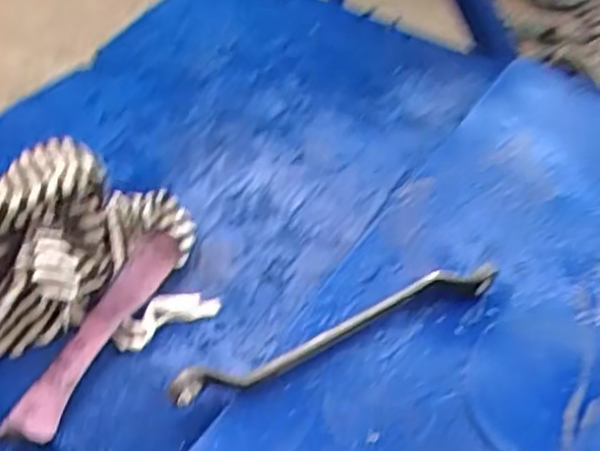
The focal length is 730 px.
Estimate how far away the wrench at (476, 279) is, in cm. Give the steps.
Edge pixels: (169, 397), (496, 269)
True size across the line of sight ≈ 32.8 cm
Size in the image = √((496 - 169)² + (397 - 269)²) = 351 px
Distance = focal length · true size / size in the image = 730 · 32.8 / 351 = 68.2 cm
